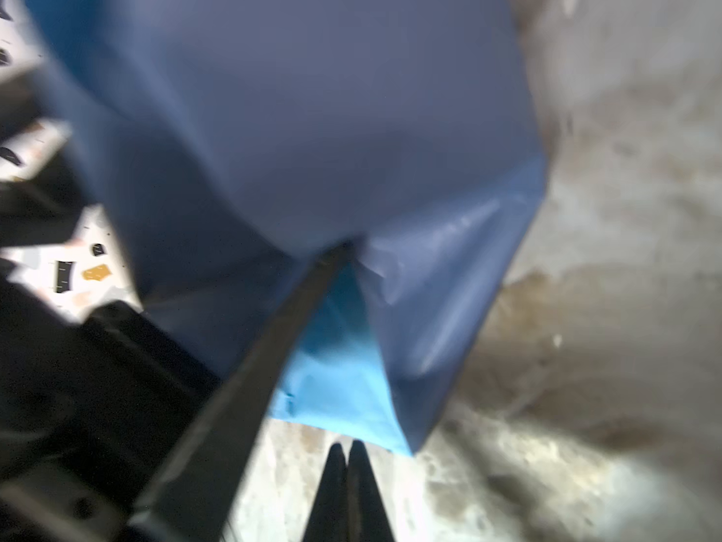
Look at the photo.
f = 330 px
distance camera to point (232, 412) = 3.1 inches
distance camera to point (633, 447) = 2.6 inches
distance camera to point (644, 526) = 2.6 inches
distance camera to point (191, 502) = 2.8 inches
distance camera to point (611, 336) = 2.7 inches
distance camera to point (477, 444) = 3.7 inches
depth to point (697, 435) = 2.3 inches
range point (633, 447) to point (232, 412) = 3.4 inches
